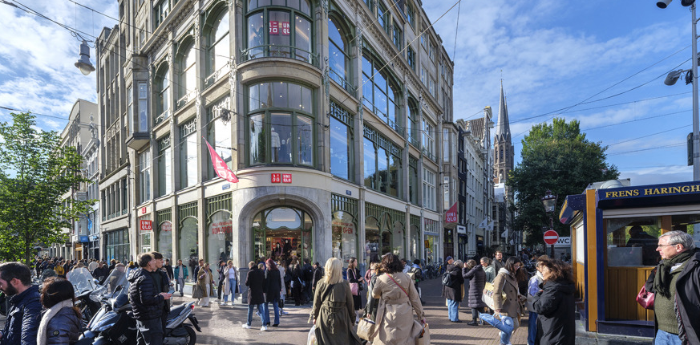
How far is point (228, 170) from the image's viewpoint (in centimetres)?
1519

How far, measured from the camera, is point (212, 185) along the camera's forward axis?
1809 centimetres

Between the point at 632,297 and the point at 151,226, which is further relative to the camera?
the point at 151,226

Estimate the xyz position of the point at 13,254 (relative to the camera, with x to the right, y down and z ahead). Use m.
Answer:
(-14.62, 3.57, 18.64)

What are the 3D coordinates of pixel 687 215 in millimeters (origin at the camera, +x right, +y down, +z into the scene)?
(5718, 728, 7617)

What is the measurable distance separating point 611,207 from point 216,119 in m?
15.0

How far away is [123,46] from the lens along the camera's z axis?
2976cm

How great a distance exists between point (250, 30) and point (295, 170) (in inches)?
228

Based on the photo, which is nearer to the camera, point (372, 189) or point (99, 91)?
point (372, 189)

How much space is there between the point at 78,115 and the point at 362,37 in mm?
38373

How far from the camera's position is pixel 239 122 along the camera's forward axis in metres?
16.5

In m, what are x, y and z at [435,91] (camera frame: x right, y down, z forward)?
(6.84, -6.45, 35.38)

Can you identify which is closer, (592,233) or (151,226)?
(592,233)

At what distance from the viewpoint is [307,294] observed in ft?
48.2

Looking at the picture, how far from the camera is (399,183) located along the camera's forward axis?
26847 millimetres

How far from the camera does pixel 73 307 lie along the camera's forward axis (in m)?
3.42

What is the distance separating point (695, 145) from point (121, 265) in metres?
17.2

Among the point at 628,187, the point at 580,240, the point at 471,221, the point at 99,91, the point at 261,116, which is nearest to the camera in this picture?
the point at 628,187

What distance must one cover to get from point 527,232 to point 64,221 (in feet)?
117

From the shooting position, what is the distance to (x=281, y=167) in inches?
637

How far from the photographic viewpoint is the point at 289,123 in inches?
663

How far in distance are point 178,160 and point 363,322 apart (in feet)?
59.3

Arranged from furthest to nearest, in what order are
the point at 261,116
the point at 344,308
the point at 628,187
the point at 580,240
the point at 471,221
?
the point at 471,221 > the point at 261,116 > the point at 580,240 > the point at 628,187 > the point at 344,308
